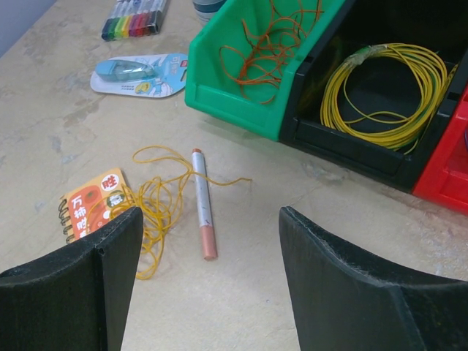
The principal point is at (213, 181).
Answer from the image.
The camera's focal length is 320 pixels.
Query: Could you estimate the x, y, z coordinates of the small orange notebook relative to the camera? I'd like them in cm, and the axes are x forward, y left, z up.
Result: (35.8, 14.4, -2.7)
